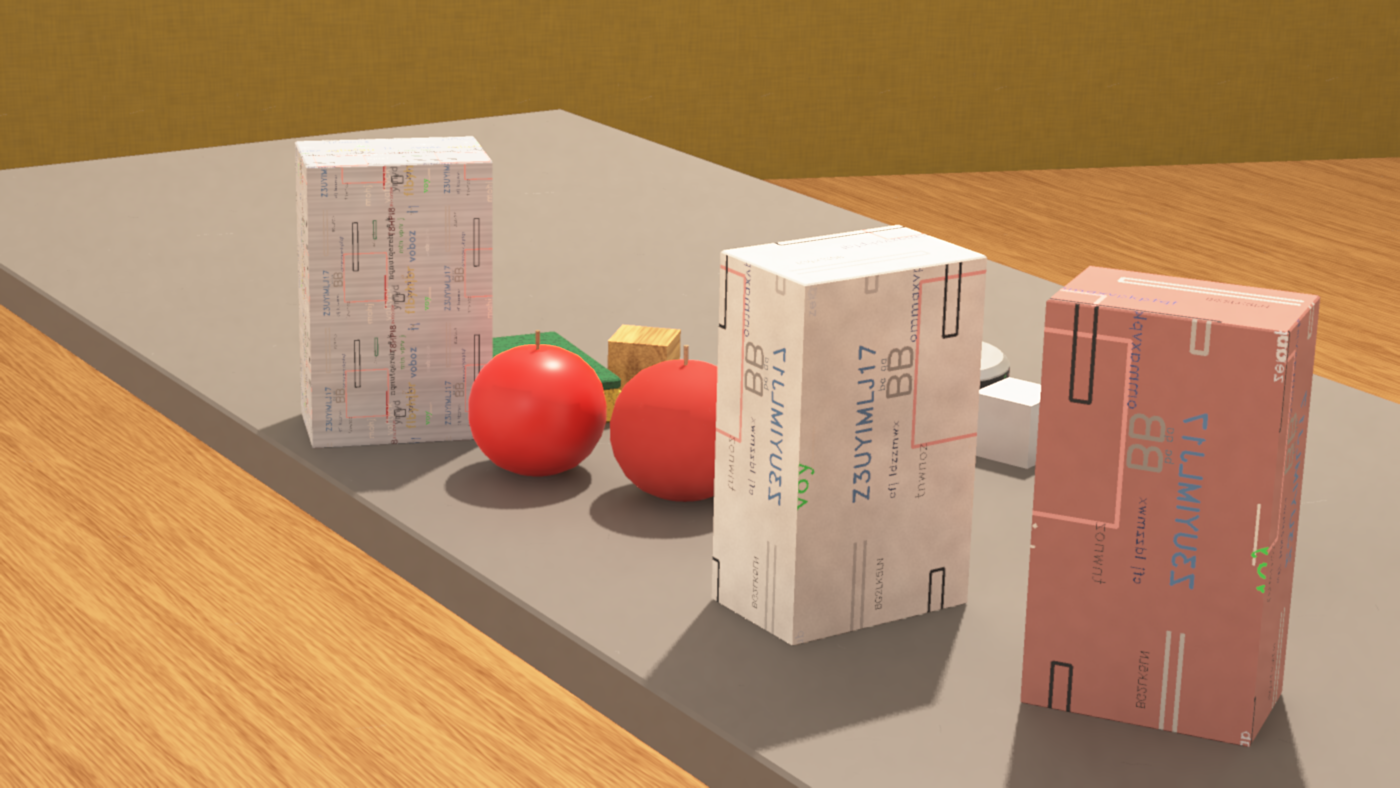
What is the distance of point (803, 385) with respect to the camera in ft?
3.81

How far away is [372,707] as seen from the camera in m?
2.74

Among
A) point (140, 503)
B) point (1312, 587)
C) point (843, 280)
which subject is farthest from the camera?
point (140, 503)

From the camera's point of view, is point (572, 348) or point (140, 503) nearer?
point (572, 348)

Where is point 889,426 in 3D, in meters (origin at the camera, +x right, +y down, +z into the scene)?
(0.085, 0.014, 1.195)

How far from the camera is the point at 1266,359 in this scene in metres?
1.06

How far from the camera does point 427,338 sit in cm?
143.7

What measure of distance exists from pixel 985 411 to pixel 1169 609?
1.154 ft

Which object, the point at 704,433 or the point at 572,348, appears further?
the point at 572,348

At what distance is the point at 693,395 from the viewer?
4.401ft

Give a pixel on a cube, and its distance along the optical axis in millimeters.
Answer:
(1009, 422), 1437 millimeters

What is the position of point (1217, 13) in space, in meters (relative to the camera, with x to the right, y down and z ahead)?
(1.003, -0.737, 5.188)

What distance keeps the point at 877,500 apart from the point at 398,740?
1545 mm

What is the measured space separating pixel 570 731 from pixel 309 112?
2342mm

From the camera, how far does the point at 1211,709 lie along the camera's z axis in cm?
110.9

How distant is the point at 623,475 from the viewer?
1.41 metres

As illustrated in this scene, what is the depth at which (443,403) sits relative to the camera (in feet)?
4.76

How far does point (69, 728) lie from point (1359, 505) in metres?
1.64
